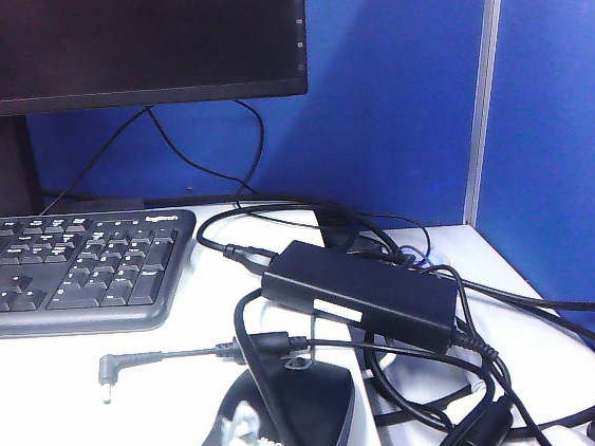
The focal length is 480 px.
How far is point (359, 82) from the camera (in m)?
0.554
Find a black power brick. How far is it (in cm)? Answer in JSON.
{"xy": [386, 299], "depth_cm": 33.3}
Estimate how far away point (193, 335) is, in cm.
33.6
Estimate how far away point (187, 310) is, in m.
0.365
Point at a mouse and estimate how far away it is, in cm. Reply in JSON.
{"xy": [315, 390], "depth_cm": 23.0}
